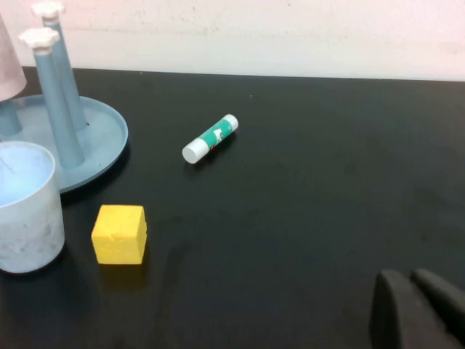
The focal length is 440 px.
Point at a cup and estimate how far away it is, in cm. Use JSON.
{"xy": [25, 207], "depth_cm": 28.5}
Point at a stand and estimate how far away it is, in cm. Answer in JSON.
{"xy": [95, 139], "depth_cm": 43.8}
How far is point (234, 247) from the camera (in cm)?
34.5
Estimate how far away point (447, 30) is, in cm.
53.2
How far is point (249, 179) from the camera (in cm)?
40.7
